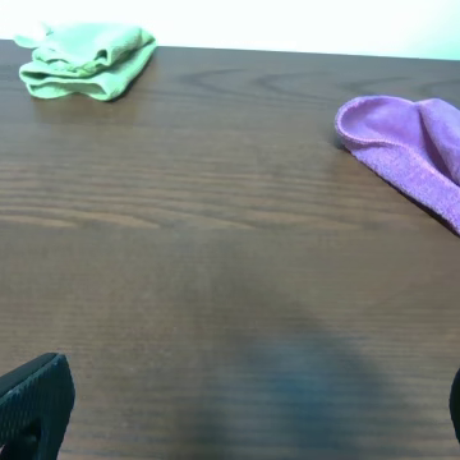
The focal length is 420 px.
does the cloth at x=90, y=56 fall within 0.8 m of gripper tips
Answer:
yes
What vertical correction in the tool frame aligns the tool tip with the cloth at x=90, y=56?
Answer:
0.046 m up
